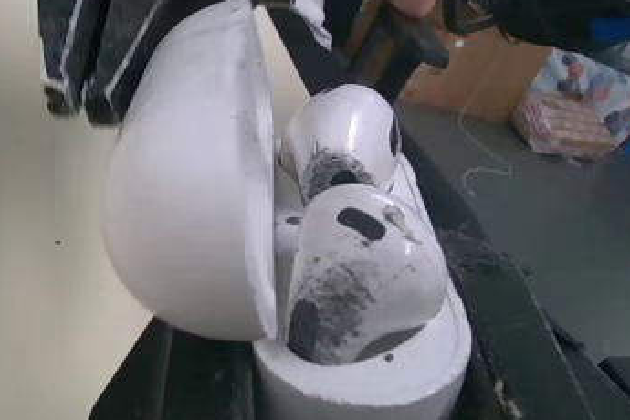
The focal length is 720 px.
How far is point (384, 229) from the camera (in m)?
0.07
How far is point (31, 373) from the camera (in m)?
0.18
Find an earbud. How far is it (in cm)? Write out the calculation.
Pixel: (369, 276)
Endpoints: (367, 185), (367, 355)
Apparent size = 355 - 185 = 170 px
Actual size: about 1.6 cm
Distance from the camera = focal length * actual size / apparent size = 720 * 1.6 / 170 = 6.8 cm
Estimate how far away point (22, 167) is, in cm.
24.8
